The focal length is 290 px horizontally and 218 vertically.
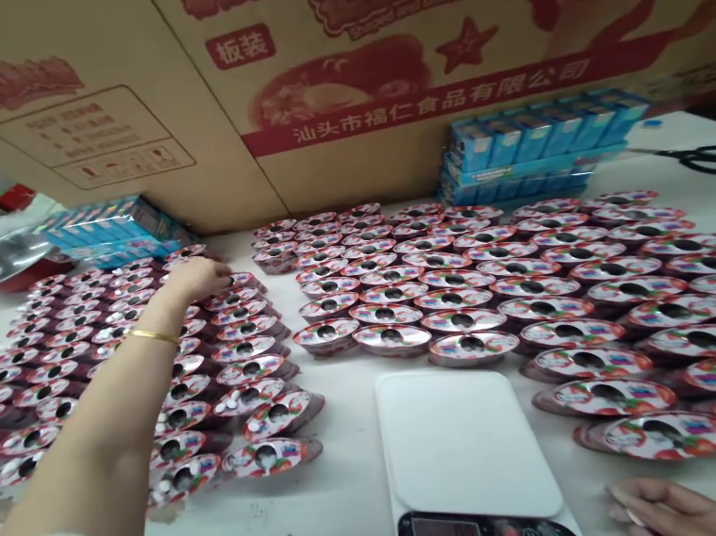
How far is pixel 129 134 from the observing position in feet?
1.207

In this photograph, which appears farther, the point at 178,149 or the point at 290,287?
the point at 290,287

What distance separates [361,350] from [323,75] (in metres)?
0.476

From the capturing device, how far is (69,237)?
46.7 cm

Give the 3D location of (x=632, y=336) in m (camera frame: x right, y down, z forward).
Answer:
(0.296, 0.098, 0.391)

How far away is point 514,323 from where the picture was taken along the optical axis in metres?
0.404

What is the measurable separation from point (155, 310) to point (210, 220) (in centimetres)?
35.8

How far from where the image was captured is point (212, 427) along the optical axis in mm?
353

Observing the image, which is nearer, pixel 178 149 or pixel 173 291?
pixel 173 291

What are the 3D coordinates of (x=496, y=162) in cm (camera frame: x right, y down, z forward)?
(19.5, -20.5, 46.2)

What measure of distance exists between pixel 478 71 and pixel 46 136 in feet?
1.973

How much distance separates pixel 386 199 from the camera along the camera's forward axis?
626 millimetres

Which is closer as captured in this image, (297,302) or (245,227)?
(297,302)

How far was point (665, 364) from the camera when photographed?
1.213ft

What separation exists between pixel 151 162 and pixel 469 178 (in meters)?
0.508

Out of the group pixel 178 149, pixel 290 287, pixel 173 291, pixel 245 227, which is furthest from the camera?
pixel 245 227

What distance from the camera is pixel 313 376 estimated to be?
410mm

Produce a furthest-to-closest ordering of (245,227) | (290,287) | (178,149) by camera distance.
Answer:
(245,227) > (290,287) > (178,149)

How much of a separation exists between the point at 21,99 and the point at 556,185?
78.2 cm

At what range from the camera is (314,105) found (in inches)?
15.12

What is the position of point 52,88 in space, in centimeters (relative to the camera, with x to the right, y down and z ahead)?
(-36.6, -28.8, 28.3)

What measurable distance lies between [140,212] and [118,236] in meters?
0.080

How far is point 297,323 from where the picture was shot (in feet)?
1.587
